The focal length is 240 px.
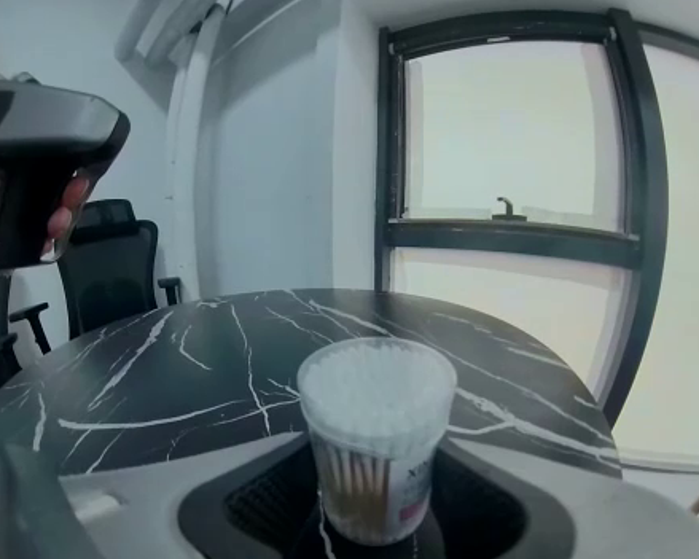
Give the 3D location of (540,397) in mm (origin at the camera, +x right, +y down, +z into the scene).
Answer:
(164, 98, 154)

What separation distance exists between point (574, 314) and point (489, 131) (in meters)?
0.72

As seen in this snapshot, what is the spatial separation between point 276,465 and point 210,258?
1314mm

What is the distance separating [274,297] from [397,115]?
800 millimetres

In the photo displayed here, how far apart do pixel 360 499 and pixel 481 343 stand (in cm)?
27.4

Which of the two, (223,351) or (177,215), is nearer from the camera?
(223,351)

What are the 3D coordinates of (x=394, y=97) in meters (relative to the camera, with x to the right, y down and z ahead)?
(0.156, -0.716, 0.838)

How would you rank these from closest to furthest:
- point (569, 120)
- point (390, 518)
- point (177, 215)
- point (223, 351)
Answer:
point (390, 518) → point (223, 351) → point (569, 120) → point (177, 215)

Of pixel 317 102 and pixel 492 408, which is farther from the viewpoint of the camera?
pixel 317 102

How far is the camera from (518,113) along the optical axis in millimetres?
665

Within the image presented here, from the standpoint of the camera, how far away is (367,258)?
881 mm

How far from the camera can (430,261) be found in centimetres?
89.6

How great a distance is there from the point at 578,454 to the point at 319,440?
16.3 centimetres

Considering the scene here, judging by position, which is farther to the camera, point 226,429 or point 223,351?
point 223,351

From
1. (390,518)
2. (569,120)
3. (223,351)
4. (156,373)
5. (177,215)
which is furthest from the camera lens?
(177,215)

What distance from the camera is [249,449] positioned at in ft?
0.25

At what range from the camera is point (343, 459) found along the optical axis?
7.0 centimetres

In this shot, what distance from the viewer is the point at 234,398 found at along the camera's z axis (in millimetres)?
180

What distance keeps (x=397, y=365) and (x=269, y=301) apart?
1.689 feet

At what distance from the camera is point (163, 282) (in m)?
0.82

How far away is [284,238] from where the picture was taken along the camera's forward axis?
0.84 m

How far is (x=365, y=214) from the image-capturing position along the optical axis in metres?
0.85

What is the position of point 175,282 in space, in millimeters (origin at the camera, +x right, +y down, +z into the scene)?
(-664, -4, 836)
